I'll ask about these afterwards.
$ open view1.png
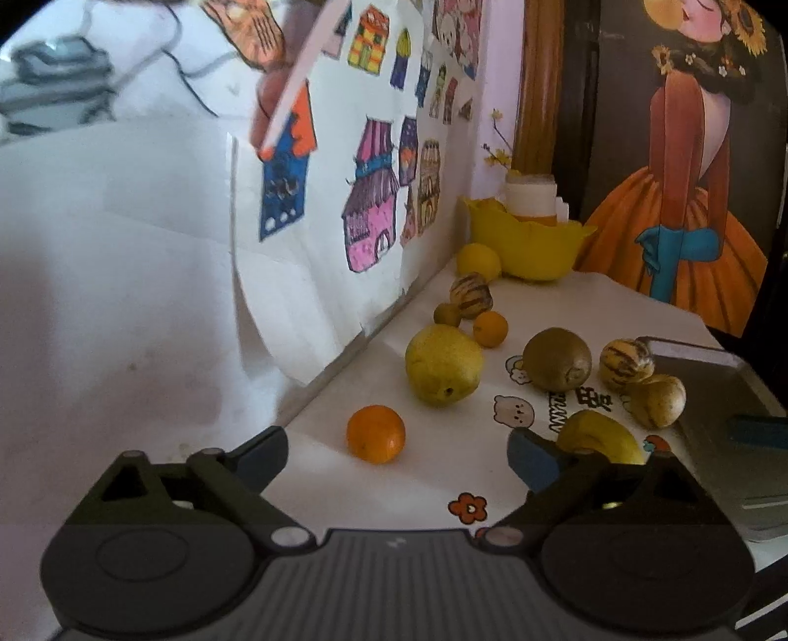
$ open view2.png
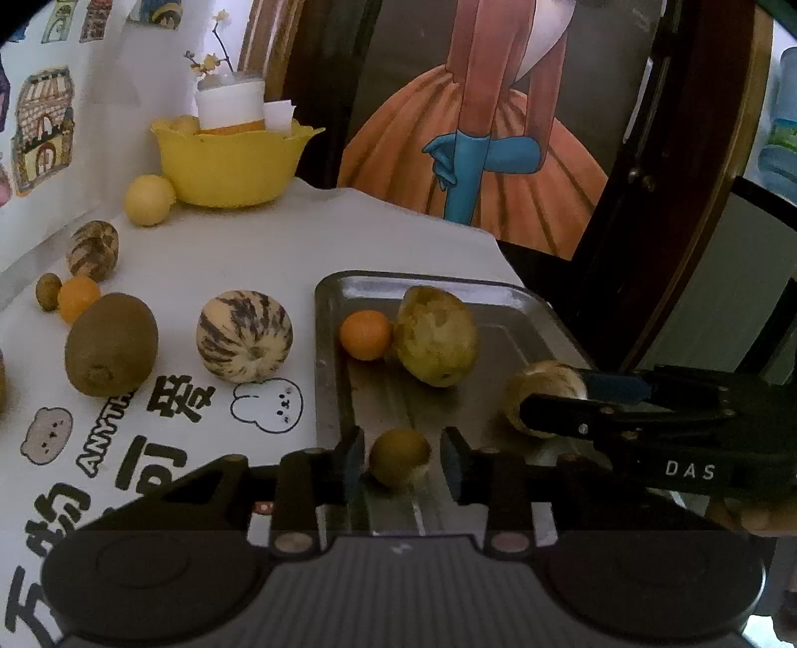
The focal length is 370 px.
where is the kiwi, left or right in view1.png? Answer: Right.
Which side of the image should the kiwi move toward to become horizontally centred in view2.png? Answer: Right.
